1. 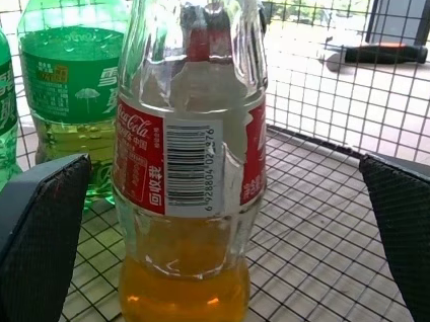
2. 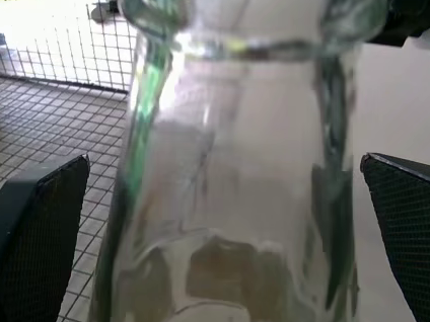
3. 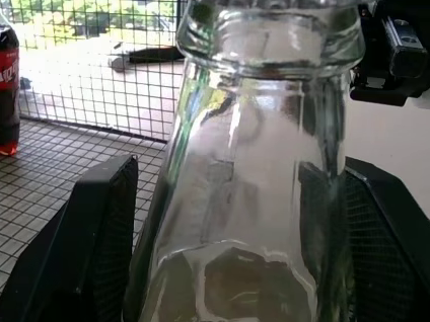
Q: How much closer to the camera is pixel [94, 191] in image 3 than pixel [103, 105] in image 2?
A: 28.3 centimetres
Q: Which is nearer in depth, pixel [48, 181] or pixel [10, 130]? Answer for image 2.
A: pixel [48, 181]
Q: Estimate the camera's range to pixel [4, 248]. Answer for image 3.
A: 24.3 centimetres
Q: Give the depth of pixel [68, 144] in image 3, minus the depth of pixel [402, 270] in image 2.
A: 29.9 centimetres
